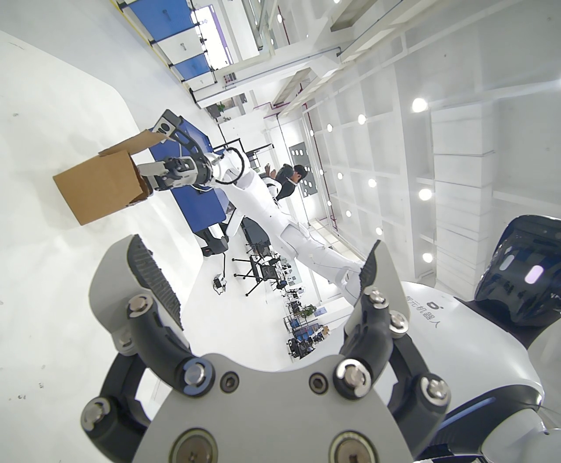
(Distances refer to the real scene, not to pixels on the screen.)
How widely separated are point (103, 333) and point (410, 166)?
191.21 inches

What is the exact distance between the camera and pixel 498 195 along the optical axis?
2.950 meters

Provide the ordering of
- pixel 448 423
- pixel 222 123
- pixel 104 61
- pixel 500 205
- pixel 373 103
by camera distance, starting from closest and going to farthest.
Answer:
1. pixel 448 423
2. pixel 104 61
3. pixel 500 205
4. pixel 373 103
5. pixel 222 123

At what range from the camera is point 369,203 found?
558.5cm

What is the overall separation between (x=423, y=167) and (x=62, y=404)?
5119 millimetres

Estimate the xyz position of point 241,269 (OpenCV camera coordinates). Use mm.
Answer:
(-684, 696, 4540)

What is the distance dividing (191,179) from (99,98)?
1.096 feet

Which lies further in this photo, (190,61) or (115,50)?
(190,61)

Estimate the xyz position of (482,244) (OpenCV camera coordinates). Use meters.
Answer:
(3.655, 0.124, 3.440)

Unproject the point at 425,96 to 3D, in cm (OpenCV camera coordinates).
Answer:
(245.5, -226.0, 318.2)

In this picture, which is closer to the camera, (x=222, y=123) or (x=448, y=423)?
(x=448, y=423)

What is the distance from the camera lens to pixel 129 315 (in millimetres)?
71

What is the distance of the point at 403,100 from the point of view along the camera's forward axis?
11.471 feet

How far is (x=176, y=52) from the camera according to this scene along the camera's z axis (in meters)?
4.285

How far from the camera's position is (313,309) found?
594.5 cm

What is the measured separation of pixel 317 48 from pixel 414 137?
2.838 metres

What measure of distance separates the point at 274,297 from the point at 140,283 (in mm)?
5808

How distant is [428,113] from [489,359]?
4570 mm

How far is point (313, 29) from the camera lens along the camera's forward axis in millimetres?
4071

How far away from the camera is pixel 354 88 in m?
4.549

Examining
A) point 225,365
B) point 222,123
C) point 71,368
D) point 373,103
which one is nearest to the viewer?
point 225,365

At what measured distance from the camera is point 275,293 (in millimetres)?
5739

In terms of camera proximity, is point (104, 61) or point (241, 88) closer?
point (104, 61)
